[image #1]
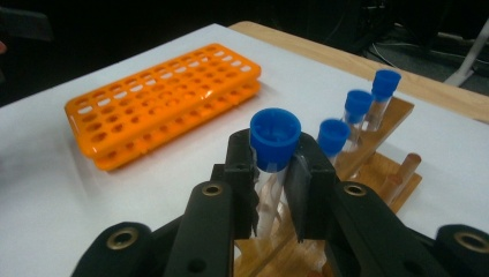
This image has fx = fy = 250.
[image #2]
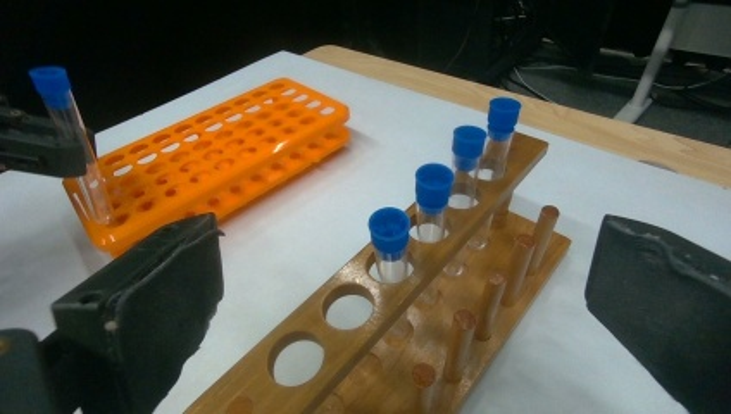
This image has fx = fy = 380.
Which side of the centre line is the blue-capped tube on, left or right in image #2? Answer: left
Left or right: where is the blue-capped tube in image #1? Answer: right
